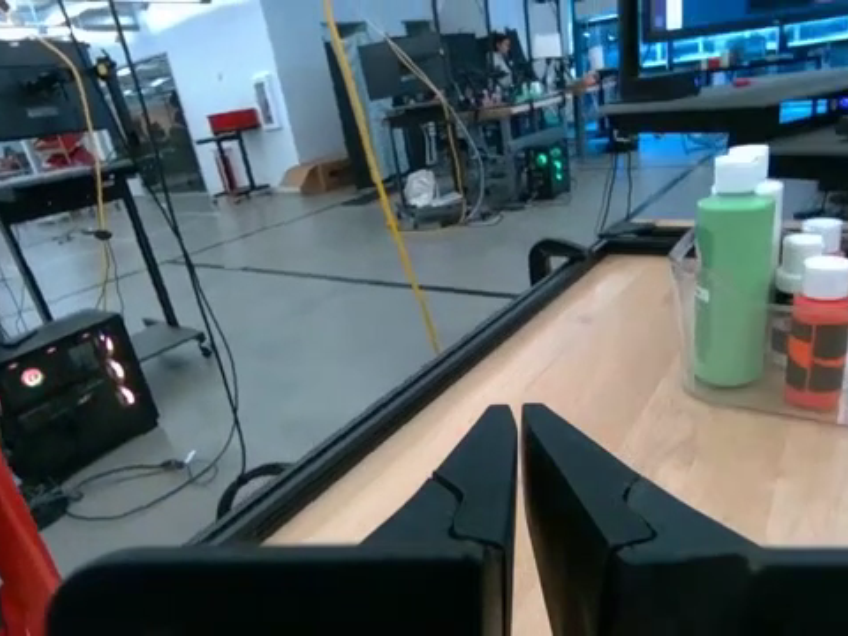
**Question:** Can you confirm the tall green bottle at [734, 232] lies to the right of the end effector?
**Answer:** Yes

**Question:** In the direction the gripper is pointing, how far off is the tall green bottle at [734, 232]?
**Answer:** Around 28.6 cm

